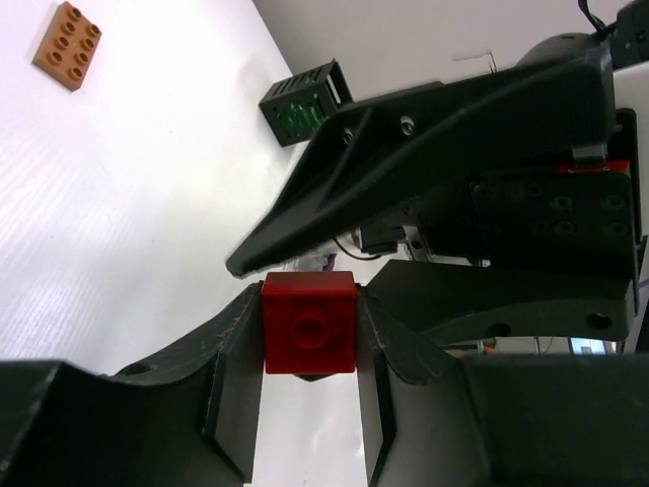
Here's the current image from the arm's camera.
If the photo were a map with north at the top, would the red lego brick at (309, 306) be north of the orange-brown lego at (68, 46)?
no
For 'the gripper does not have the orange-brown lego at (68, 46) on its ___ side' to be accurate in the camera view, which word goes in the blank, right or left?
right
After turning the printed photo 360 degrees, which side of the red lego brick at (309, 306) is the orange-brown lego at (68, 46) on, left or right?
left
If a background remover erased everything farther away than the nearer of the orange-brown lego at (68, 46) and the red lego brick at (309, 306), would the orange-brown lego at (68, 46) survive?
no
